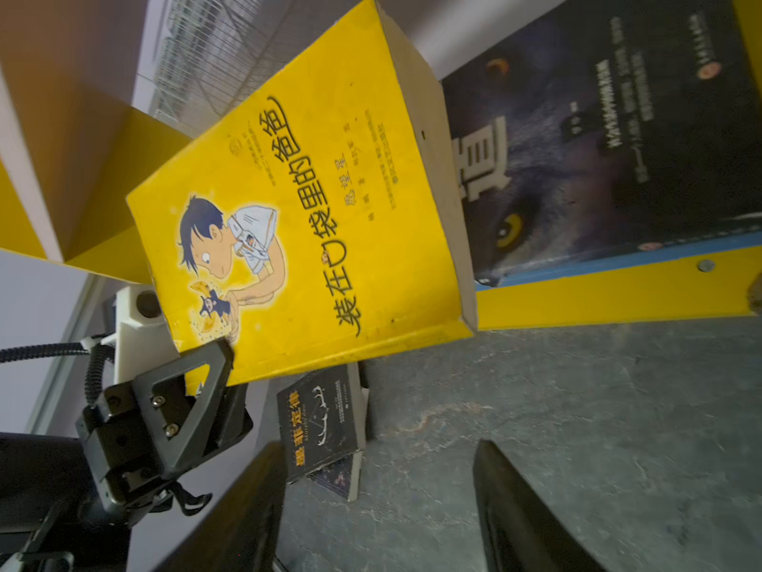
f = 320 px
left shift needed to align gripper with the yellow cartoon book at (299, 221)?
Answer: Yes.
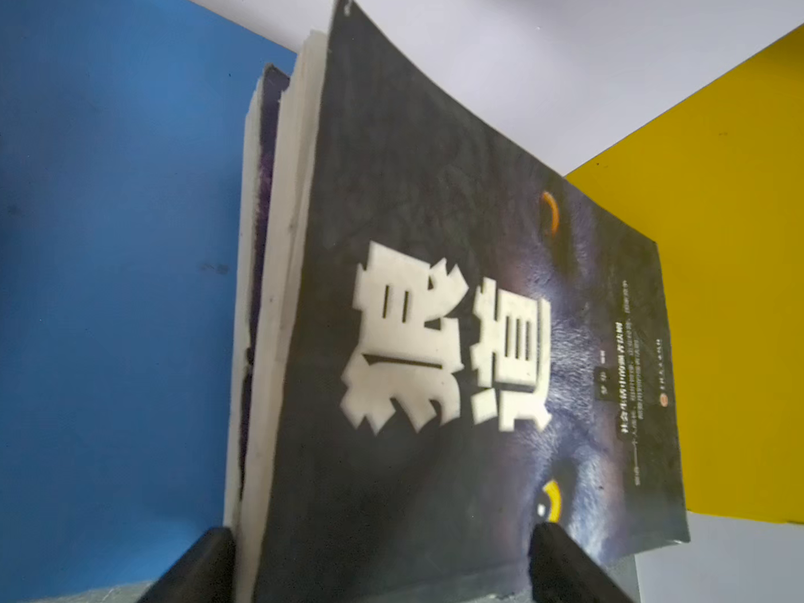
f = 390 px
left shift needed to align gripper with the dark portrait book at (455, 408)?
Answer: No.
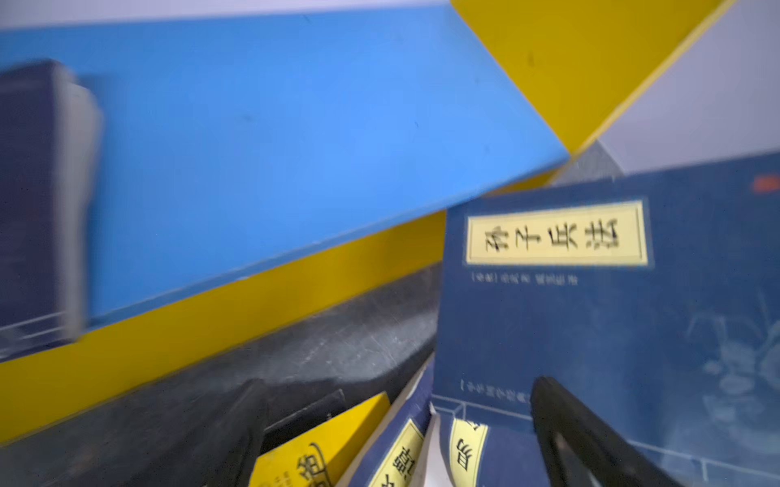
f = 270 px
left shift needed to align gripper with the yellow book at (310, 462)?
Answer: Yes.
